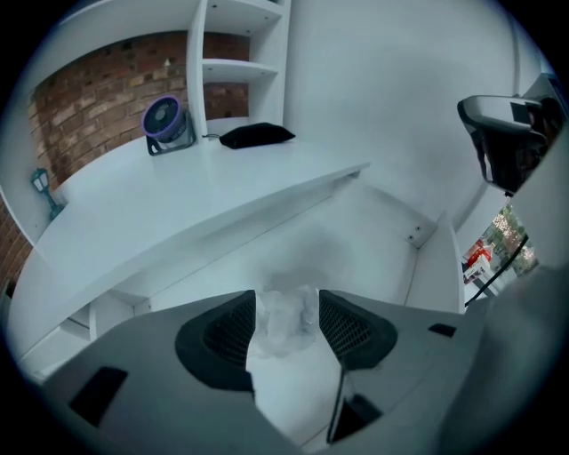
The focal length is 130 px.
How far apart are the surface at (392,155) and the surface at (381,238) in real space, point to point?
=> ~13.1 inches
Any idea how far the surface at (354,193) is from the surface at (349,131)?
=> Close to 12.2 inches.
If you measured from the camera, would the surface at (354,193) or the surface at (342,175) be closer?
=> That would be the surface at (342,175).
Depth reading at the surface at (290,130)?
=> I'd estimate 25.2 inches.
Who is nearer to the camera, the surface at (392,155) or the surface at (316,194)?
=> That would be the surface at (316,194).
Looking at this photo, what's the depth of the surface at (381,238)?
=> About 11.1 inches from the camera.
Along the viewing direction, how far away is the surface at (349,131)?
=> Around 17.4 inches.
